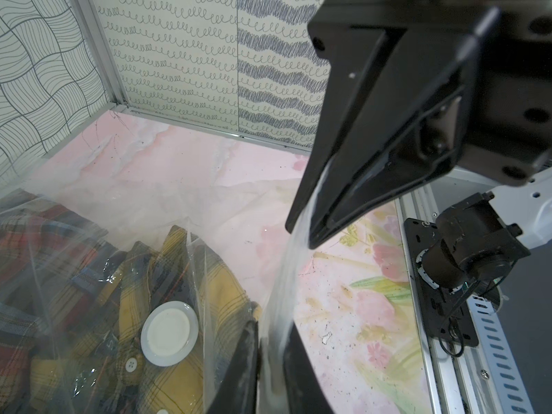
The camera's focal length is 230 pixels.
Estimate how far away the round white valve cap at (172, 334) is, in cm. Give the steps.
Physical size ~ 5.8 cm
Opposite edges: (143, 324), (195, 343)
Apparent size = sqrt((195 - 143)**2 + (343 - 324)**2) = 55 px
Depth = focal length * physical size / apparent size = 230 * 5.8 / 55 = 24.3 cm
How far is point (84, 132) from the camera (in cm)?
51.4
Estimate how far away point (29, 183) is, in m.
0.418
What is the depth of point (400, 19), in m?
0.073
